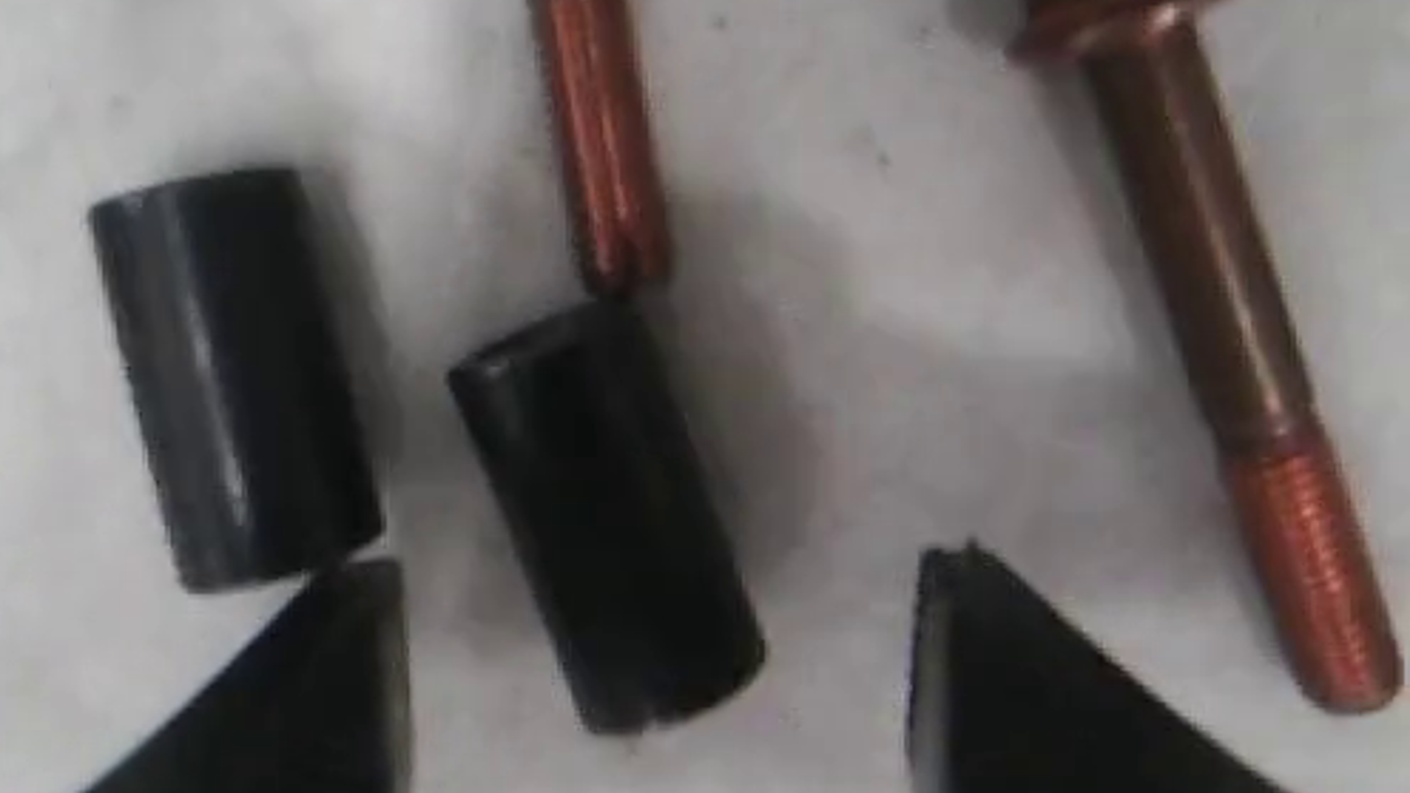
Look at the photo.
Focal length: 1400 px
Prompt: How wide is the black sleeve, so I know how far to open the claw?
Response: about 18 mm

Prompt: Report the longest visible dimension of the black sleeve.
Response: about 37 mm

